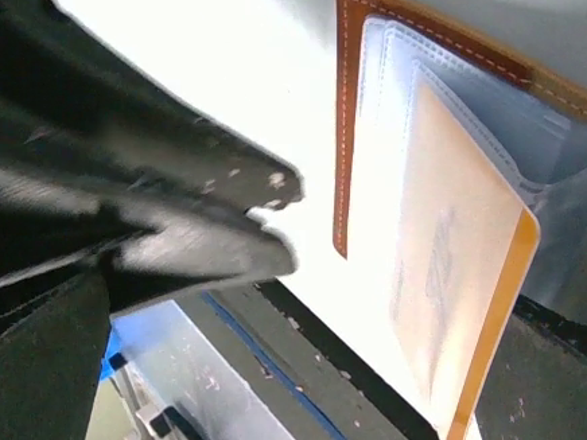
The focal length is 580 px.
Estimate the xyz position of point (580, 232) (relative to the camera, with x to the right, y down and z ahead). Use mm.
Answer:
(57, 2, 115)

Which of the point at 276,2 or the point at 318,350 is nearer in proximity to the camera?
the point at 276,2

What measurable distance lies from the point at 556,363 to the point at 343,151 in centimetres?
10.4

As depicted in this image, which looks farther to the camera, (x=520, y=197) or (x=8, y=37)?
(x=8, y=37)

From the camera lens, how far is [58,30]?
13.6cm

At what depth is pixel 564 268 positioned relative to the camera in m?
0.123

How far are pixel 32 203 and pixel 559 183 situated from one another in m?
0.109

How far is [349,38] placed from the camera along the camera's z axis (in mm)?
158

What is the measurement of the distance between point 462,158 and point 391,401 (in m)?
0.163

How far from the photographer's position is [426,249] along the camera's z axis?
141 mm

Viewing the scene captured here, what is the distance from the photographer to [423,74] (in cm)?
13.1

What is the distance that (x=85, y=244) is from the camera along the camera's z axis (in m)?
0.135

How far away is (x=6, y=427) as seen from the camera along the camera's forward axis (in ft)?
0.301

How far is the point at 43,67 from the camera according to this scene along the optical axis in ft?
0.439

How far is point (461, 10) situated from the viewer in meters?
0.129

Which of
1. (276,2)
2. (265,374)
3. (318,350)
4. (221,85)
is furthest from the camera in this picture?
(265,374)

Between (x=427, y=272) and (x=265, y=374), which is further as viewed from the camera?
(x=265, y=374)

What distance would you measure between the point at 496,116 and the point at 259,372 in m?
0.274

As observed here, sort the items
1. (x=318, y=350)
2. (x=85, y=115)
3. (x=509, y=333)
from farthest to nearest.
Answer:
1. (x=318, y=350)
2. (x=85, y=115)
3. (x=509, y=333)

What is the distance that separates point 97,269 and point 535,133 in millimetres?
102

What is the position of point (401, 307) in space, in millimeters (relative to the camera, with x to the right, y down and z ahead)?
(30, 24, 161)

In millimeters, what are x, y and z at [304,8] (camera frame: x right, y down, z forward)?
(3, -62, 169)

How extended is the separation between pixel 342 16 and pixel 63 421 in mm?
120
